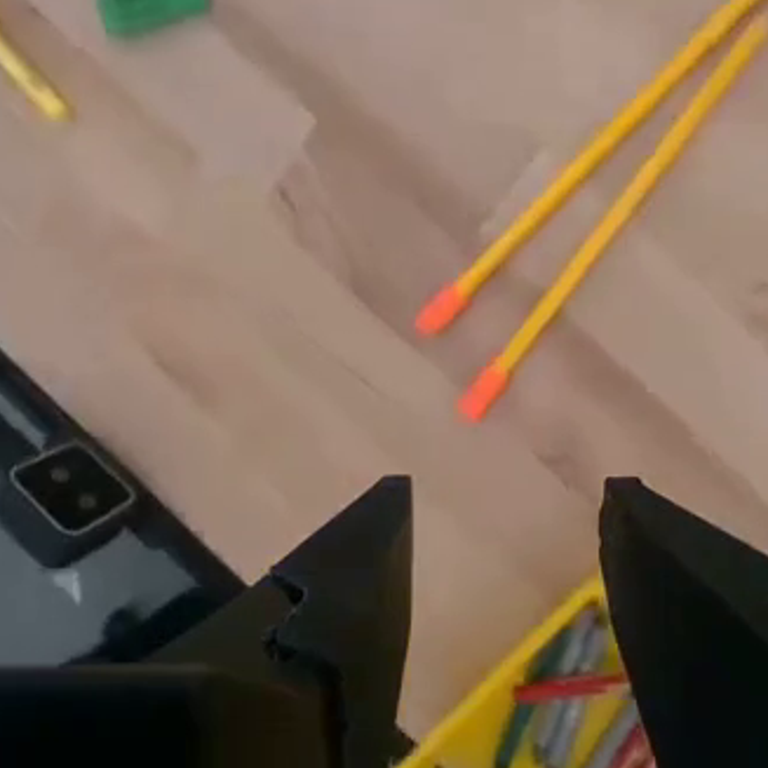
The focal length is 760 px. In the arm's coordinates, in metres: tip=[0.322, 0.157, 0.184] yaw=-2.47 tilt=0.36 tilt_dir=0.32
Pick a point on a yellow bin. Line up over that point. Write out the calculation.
Yellow bin: pixel (452, 745)
Spot straight below the gripper: (643, 314)
Error right in the picture: about -0.058 m
Error up in the picture: about -0.171 m
Picture right, in the arm's axes = (cos(yaw), sin(yaw)) = (cos(-2.47), sin(-2.47)) = (-0.783, -0.622)
Picture up, in the arm's axes = (-sin(yaw), cos(yaw)) = (0.622, -0.783)
Move = error right * picture right + error up * picture up = -0.058 * (-0.783, -0.622) + (-0.171) * (0.622, -0.783) = (-0.061, 0.170) m
New position = tip + move = (0.322, 0.157) + (-0.061, 0.170) = (0.261, 0.327) m
Length of the move = sqrt((-0.061)^2 + 0.170^2) = 0.181 m
Already lined up (within 0.02 m)? 0.181 >= 0.02, so no
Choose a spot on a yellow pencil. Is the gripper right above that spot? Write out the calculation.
Yellow pencil: pixel (492, 379)
Spot straight below the gripper: (643, 314)
Error right in the picture: about -0.055 m
Error up in the picture: about -0.028 m
Picture right, in the arm's axes = (cos(yaw), sin(yaw)) = (cos(-2.47), sin(-2.47)) = (-0.783, -0.622)
Picture up, in the arm's axes = (-sin(yaw), cos(yaw)) = (0.622, -0.783)
Move = error right * picture right + error up * picture up = -0.055 * (-0.783, -0.622) + (-0.028) * (0.622, -0.783) = (0.026, 0.056) m
New position = tip + move = (0.322, 0.157) + (0.026, 0.056) = (0.348, 0.213) m
Length of the move = sqrt(0.026^2 + 0.056^2) = 0.062 m
Lined up (within 0.02 m)? 0.062 >= 0.02, so no
